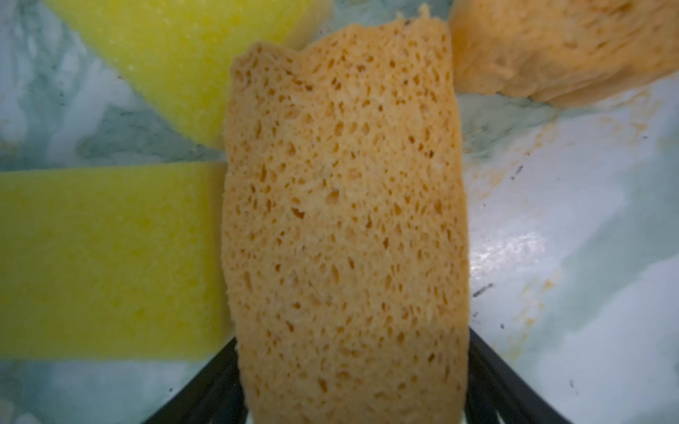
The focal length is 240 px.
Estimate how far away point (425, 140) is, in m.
0.061
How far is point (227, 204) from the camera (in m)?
0.063
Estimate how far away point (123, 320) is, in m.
0.087
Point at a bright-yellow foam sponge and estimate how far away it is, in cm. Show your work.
Position in the image: (114, 287)
Edges: (116, 167), (116, 358)
Apparent size = 358 − 167 = 191 px
Real size ≈ 6.6 cm
Depth = focal length × real size / apparent size = 240 × 6.6 / 191 = 8.3 cm
